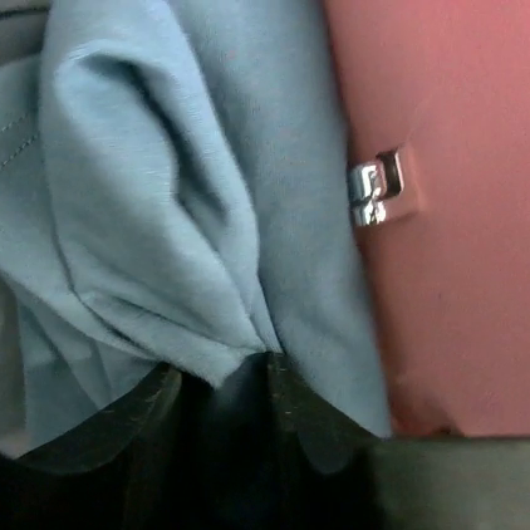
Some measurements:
1. Am I to the right of the crumpled blue garment @ (162, 189), meaning I should slide left? (Y/N)
Y
2. Is the small pink case @ (501, 251) leftward or rightward of the gripper? Use a full sentence.
The small pink case @ (501, 251) lies to the gripper's right.
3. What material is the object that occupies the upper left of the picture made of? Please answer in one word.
Fabric
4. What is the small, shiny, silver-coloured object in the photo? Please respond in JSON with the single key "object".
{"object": "metal clasp"}
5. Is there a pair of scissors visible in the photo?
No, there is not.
